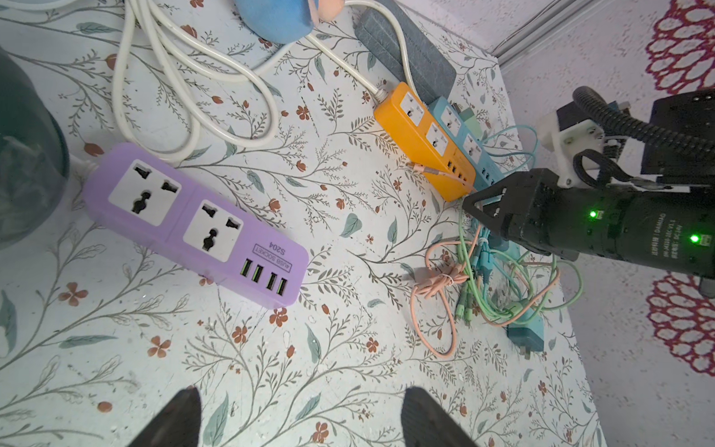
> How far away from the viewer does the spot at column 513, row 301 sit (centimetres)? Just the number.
46.1
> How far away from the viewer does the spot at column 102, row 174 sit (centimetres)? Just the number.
16.1
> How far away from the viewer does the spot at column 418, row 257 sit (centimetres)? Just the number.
36.3
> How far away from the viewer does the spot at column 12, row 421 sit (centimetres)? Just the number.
13.0
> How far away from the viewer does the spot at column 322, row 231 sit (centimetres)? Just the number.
28.9
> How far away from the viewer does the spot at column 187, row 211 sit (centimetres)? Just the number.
18.6
